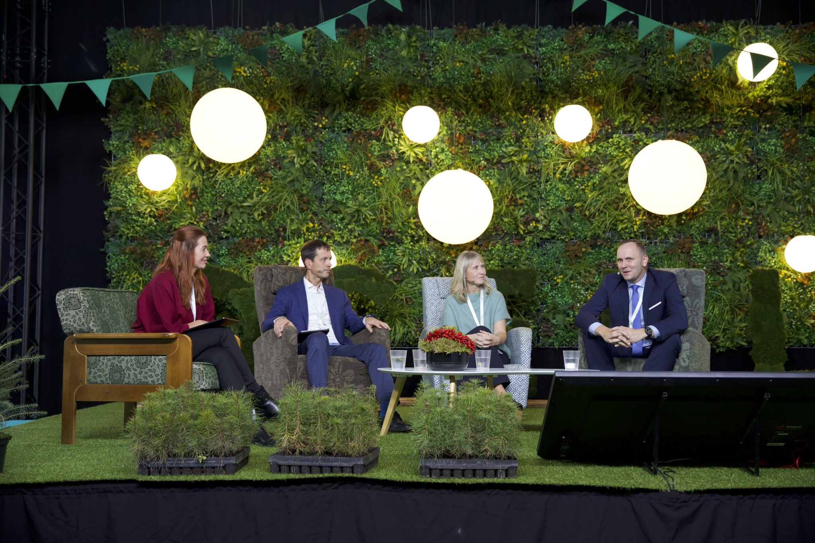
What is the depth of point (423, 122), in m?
5.203
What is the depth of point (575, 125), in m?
5.164
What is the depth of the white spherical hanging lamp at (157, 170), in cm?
523.0
